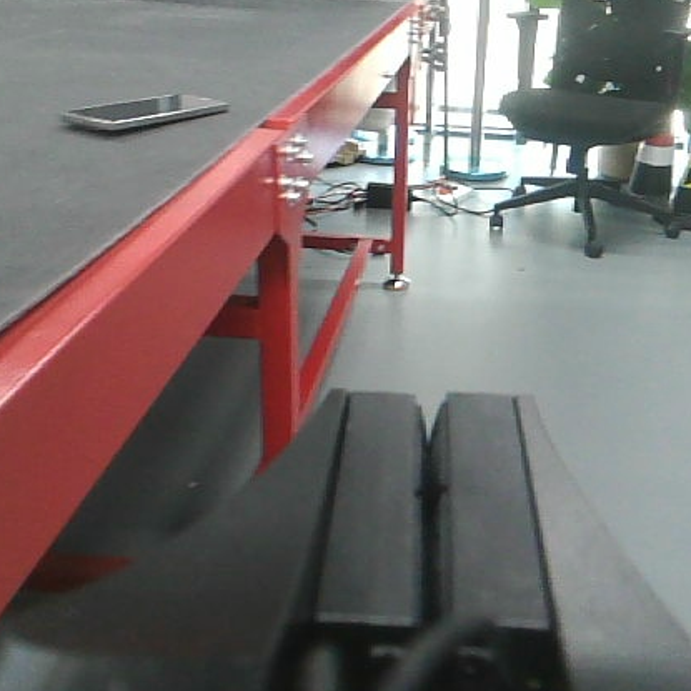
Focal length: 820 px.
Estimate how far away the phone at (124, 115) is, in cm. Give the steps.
Physical span ≈ 16.0 cm
Edges: (70, 124), (218, 101)
Apparent span = √((218 - 70)² + (124 - 101)²) = 150 px
Distance from the camera = focal length × physical span / apparent span = 820 × 16.0 / 150 = 87.5 cm
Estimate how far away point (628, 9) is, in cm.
297.7
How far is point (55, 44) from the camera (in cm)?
133.5
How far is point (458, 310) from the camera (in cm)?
227.1
